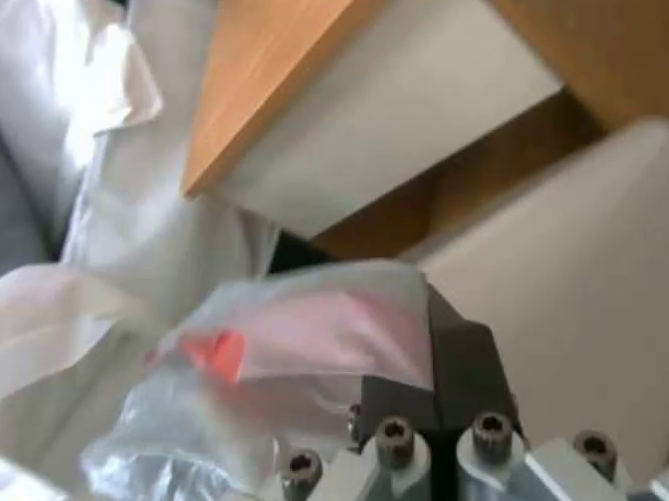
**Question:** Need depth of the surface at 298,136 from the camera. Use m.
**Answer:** 0.447

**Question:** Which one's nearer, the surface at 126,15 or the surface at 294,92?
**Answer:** surface at 294,92

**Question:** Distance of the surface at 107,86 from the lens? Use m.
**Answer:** 0.598

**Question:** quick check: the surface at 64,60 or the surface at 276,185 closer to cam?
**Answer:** surface at 276,185

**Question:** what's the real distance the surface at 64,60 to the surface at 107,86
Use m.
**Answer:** 0.075

